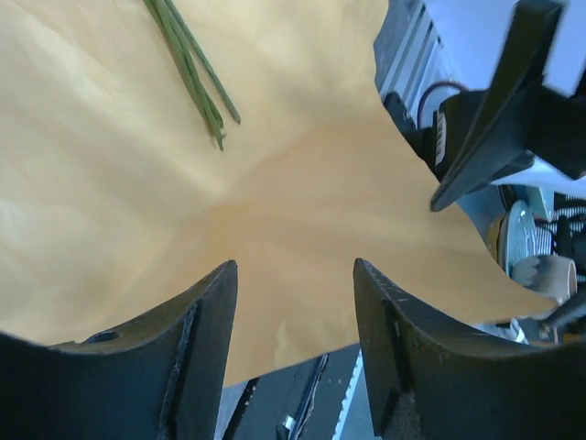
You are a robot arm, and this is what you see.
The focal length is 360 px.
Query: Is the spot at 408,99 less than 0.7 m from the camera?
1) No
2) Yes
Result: 2
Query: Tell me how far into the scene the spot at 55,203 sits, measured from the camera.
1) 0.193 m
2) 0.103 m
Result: 1
